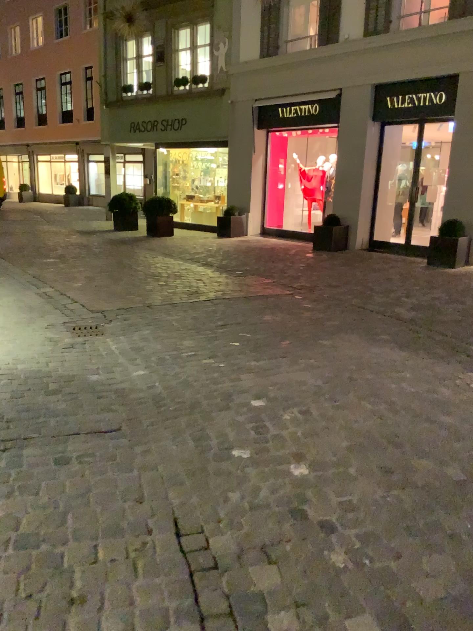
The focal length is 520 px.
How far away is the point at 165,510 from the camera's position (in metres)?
2.10

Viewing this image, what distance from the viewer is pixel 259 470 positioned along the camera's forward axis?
240cm

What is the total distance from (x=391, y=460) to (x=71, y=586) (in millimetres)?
1525

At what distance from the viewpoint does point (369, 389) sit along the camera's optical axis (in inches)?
132

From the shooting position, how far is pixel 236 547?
6.24 feet

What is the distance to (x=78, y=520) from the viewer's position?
6.57ft

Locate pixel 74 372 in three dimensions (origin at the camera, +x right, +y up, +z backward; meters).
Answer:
(-1.09, -0.43, -3.49)

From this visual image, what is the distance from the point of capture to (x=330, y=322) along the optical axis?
16.1 ft

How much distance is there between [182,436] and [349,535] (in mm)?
1040

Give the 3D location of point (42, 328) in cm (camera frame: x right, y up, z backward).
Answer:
(-166, -17, -446)

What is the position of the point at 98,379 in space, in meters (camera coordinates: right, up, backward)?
(-0.89, -0.46, -3.39)

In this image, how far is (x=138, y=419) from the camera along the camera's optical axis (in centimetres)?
287

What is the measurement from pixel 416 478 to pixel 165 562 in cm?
120

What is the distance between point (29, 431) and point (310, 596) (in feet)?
5.40

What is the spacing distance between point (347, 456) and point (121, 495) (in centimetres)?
108

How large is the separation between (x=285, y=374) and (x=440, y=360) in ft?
4.31

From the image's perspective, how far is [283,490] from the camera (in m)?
2.24

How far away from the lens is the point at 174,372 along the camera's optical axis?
141 inches
